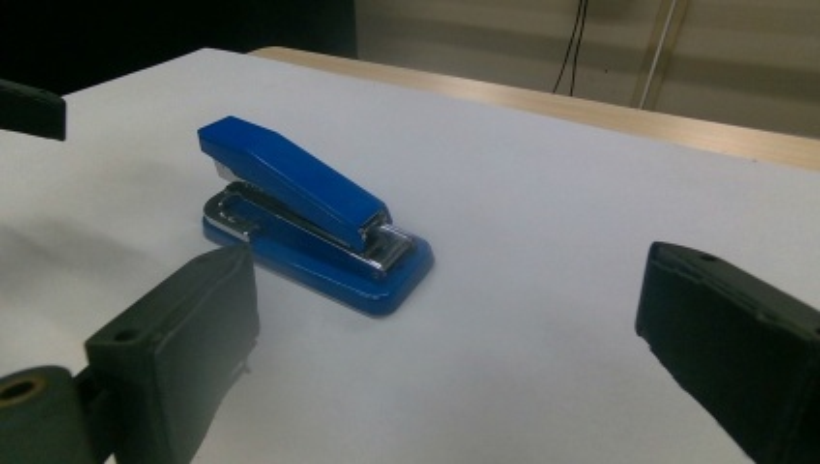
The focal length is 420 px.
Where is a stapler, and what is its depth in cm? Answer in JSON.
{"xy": [291, 207], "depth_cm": 21.5}
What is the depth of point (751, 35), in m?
1.077
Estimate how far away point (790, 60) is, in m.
1.066
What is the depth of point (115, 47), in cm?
75.6
